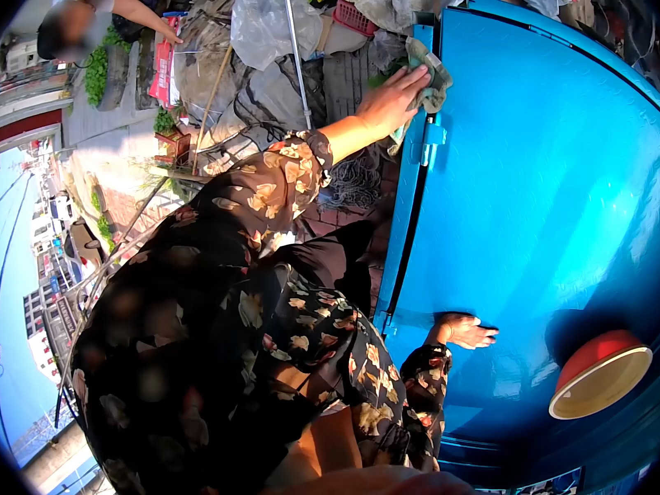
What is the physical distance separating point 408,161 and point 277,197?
0.267 meters

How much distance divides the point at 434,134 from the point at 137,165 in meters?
2.098

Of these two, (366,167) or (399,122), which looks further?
(366,167)

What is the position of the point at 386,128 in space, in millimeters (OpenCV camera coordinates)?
(91, -191, 371)

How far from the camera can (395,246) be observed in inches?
21.97

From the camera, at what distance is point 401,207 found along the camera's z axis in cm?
50.4

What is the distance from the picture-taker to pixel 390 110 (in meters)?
0.346

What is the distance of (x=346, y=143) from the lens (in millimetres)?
364

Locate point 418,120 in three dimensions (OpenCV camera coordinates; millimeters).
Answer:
(159, -228, 396)

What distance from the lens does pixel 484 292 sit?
1.599 feet

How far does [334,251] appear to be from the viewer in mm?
717

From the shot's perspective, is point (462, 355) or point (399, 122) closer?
point (399, 122)

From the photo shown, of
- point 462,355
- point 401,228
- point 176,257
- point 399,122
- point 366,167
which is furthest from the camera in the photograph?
point 366,167

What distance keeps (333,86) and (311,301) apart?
3.003ft

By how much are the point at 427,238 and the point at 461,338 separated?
296 mm

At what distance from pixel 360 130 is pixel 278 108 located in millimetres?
734

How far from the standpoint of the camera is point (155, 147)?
1.487 m

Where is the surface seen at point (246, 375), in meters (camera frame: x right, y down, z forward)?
(-0.049, 0.076, 0.132)

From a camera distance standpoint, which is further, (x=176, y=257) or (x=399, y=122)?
(x=399, y=122)

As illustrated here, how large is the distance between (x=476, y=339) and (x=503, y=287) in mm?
168

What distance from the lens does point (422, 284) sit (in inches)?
22.12

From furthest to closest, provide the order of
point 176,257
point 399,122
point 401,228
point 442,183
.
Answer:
point 401,228 → point 442,183 → point 399,122 → point 176,257

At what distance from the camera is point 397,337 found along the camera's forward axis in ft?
2.284
